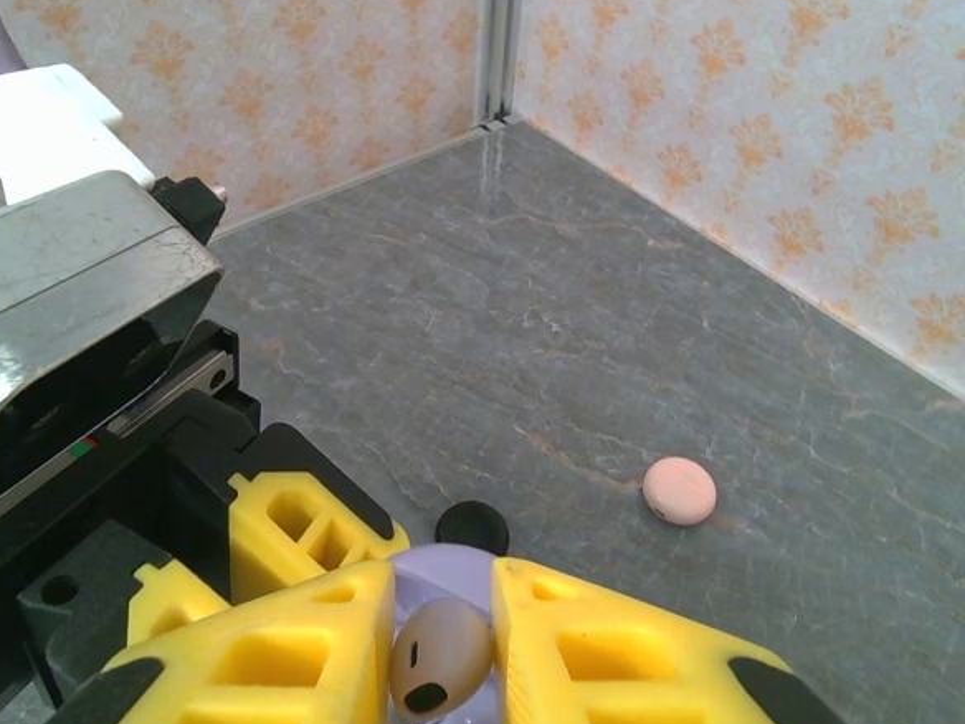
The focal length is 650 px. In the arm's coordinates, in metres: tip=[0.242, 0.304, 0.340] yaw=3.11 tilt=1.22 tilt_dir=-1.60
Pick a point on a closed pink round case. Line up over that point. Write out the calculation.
Closed pink round case: pixel (679, 490)
Spot straight below the gripper: (445, 588)
Offset right in the picture ≈ 0.165 m
Offset up in the picture ≈ 0.198 m
Picture right, in the arm's axes = (cos(yaw), sin(yaw)) = (cos(3.11), sin(3.11)) = (-1.000, 0.032)
Picture up, in the arm's axes = (-sin(yaw), cos(yaw)) = (-0.032, -1.000)
Move = offset right × picture right + offset up × picture up = 0.165 × (-1.000, 0.032) + 0.198 × (-0.032, -1.000) = (-0.171, -0.193) m
Target = tip + move = (0.242, 0.304) + (-0.171, -0.193) = (0.071, 0.111) m
Length of the move = √((-0.171)² + (-0.193)²) = 0.258 m
Already lined up (within 0.02 m)? 0.258 ≥ 0.02, so no
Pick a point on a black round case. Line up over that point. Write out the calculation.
Black round case: pixel (470, 526)
Spot straight below the gripper: (445, 588)
Offset right in the picture ≈ 0.018 m
Offset up in the picture ≈ 0.171 m
Picture right, in the arm's axes = (cos(yaw), sin(yaw)) = (cos(3.11), sin(3.11)) = (-1.000, 0.032)
Picture up, in the arm's axes = (-sin(yaw), cos(yaw)) = (-0.032, -1.000)
Move = offset right × picture right + offset up × picture up = 0.018 × (-1.000, 0.032) + 0.171 × (-0.032, -1.000) = (-0.023, -0.170) m
Target = tip + move = (0.242, 0.304) + (-0.023, -0.170) = (0.219, 0.134) m
Length of the move = √((-0.023)² + (-0.170)²) = 0.172 m
Already lined up (within 0.02 m)? 0.172 ≥ 0.02, so no
